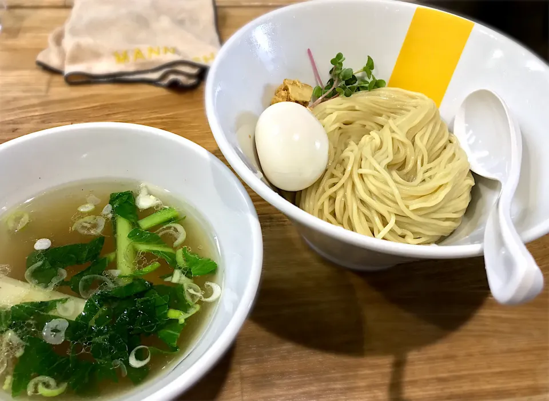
Which of pixel [194, 113] or the green leafy vegetable at pixel [62, 259] is the shorter distance from the camera?
The green leafy vegetable at pixel [62, 259]
What's the depth of the peeled white egg at pixel [290, 146] in this frame? A rough figure will do.
31 centimetres
Estimate the distance from the camera to the coiled wheat noodle at pixel [390, 168]. A rough figure will do.
35 centimetres
